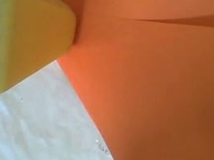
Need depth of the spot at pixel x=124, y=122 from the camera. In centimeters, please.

About 11.7cm.

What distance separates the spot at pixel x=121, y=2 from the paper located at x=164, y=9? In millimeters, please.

About 16mm apart.

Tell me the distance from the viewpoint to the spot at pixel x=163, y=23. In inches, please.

Approximately 4.0in.

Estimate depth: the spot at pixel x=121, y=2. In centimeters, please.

Around 10.9cm.

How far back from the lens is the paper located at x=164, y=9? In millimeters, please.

I'd say 100mm.

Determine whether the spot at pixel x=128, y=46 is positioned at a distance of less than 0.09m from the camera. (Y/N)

N

